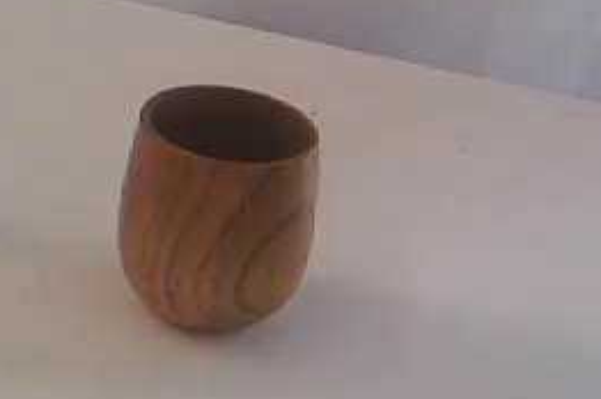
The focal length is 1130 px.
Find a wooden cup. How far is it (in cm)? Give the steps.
Position in the image: (216, 232)
Edges: (207, 332), (229, 88)
Apparent size = sqrt((229 - 207)**2 + (332 - 88)**2) = 245 px
Physical size ~ 9.5 cm
Distance from the camera = focal length * physical size / apparent size = 1130 * 9.5 / 245 = 43.8 cm
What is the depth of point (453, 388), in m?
0.438
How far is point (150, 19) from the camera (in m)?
0.734
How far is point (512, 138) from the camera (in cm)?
65.0
